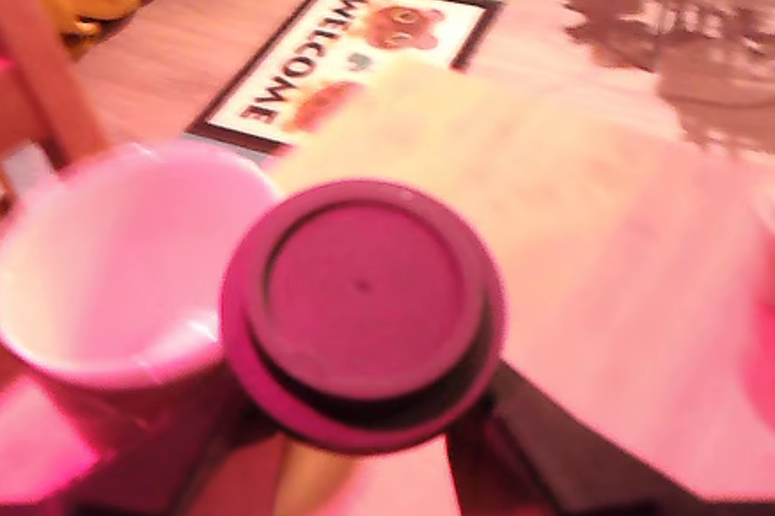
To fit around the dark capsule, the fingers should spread 3.5 cm.
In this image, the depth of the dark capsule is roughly 9.6 cm.
